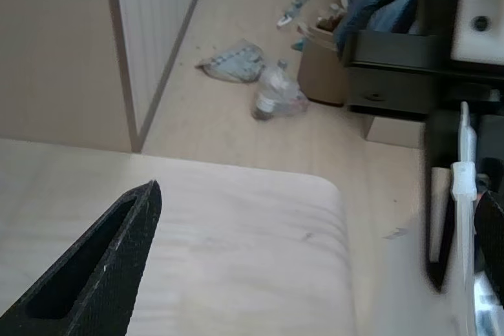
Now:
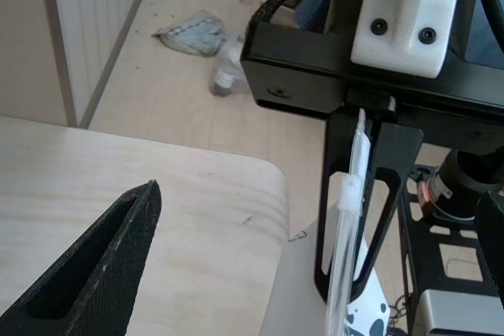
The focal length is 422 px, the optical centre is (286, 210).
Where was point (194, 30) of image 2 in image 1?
[235, 58]
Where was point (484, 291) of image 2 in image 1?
out of view
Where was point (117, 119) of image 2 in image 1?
[167, 147]
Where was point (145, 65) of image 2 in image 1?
[190, 95]
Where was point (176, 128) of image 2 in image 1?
[221, 154]
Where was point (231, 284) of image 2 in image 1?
[294, 300]
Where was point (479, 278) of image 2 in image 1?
out of view
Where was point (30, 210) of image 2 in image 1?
hidden
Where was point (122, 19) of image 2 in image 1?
[167, 53]
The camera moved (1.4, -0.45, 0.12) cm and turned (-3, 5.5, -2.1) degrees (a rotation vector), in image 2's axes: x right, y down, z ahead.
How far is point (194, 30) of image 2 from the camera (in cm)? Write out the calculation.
Match in image 1: (235, 58)
Lens distortion: small
With the camera's turn undone = (235, 58) rotated by (3, -5.5, 2.1) degrees = (198, 27)
Parallax in x = 198 - 194 = 4 px, too small to triangulate
Depth ≈ 157.3 cm
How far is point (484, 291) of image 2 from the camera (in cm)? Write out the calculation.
Match in image 1: out of view, so can't triangulate
Depth ≈ 52.9 cm
